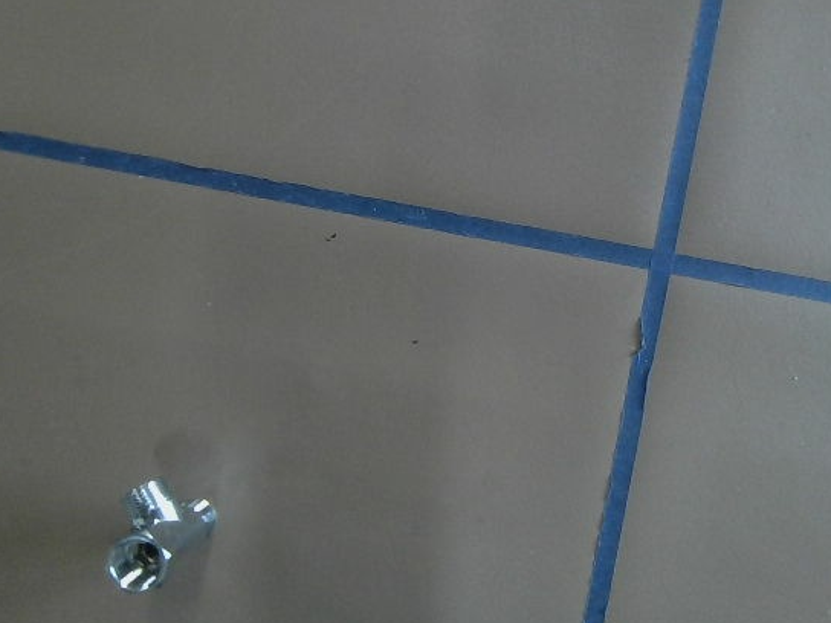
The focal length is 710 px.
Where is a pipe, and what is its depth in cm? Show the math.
Pixel: (159, 533)
Edges: (135, 593), (176, 499)
Size in the image = sqrt((176 - 135)**2 + (593 - 499)**2) = 103 px
True size ~ 4.1 cm
Distance from the camera = focal length * true size / size in the image = 710 * 4.1 / 103 = 28.3 cm
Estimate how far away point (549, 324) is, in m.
0.34
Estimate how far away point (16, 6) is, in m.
0.35
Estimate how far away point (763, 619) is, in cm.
33.7
